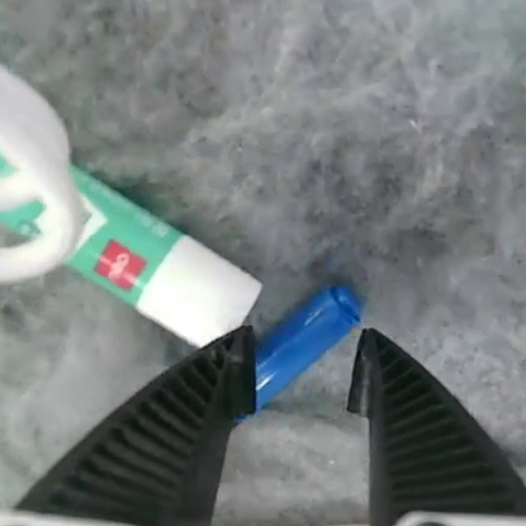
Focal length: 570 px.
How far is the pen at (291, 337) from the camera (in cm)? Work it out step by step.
Actual span ≈ 1.2 cm
Opposite edges: (279, 323), (314, 362)
Apparent span = √((314 − 279)² + (362 − 323)²) = 52 px
Depth = focal length × actual span / apparent span = 570 × 1.2 / 52 = 13.2 cm
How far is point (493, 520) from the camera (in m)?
0.077
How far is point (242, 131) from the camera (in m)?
0.130
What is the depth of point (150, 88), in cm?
13.1
